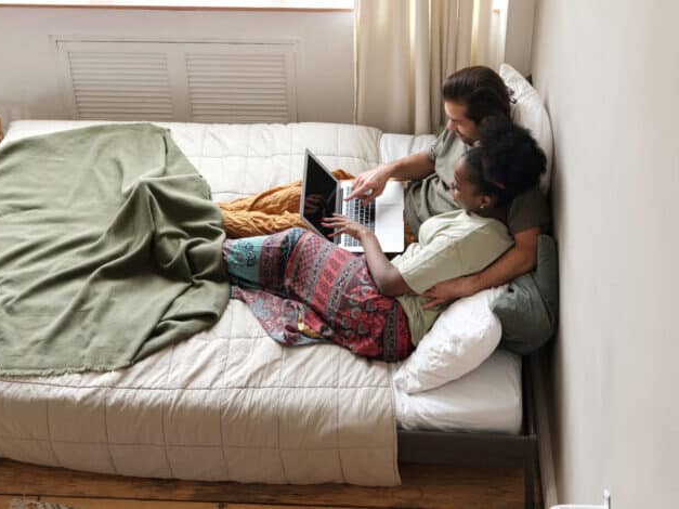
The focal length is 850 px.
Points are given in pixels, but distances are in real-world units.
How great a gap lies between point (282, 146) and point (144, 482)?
1.21m

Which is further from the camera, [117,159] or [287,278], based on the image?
[117,159]

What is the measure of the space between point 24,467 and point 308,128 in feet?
4.64

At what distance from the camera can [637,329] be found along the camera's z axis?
1201mm

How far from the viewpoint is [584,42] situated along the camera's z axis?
177cm

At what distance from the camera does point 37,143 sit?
2778 mm

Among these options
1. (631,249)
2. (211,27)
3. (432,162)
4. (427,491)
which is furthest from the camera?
(211,27)

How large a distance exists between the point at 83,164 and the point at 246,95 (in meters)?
0.77

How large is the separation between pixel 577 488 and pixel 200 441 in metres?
0.87

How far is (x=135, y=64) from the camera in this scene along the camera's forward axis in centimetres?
322

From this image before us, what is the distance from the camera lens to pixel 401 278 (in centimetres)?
210

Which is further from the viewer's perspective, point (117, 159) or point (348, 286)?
point (117, 159)

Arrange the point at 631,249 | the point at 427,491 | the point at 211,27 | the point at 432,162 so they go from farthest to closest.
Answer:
the point at 211,27 → the point at 432,162 → the point at 427,491 → the point at 631,249

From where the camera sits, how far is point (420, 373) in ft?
6.56

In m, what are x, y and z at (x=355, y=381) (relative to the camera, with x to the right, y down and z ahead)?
(0.04, 0.31, 2.07)

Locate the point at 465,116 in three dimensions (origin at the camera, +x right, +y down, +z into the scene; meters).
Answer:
(0.33, -0.36, 2.23)

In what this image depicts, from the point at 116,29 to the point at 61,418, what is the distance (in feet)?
5.40

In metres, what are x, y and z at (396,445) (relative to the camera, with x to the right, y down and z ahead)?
(0.14, 0.45, 2.01)

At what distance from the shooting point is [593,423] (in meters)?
1.55

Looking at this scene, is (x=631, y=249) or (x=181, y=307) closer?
(x=631, y=249)

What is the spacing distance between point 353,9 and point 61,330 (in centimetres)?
157

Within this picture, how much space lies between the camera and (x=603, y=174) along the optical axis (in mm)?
1495

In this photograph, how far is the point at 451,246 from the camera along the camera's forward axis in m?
2.07
